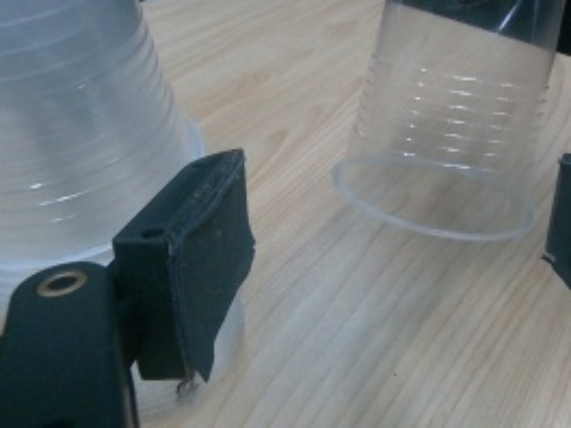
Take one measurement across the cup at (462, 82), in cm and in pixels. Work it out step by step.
Real span ≈ 5.1 cm
Edge pixels: (372, 56), (539, 104)
Span in the image = sqrt((539 - 372)^2 + (104 - 56)^2) = 174 px
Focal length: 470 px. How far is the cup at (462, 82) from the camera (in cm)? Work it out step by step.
Depth = focal length * real span / span in the image = 470 * 5.1 / 174 = 13.8 cm
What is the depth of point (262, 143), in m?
0.292
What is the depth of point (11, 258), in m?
0.110
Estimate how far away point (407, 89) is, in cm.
13.8
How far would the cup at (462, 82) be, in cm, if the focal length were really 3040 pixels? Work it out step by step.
Depth = focal length * real span / span in the image = 3040 * 5.1 / 174 = 89.1 cm
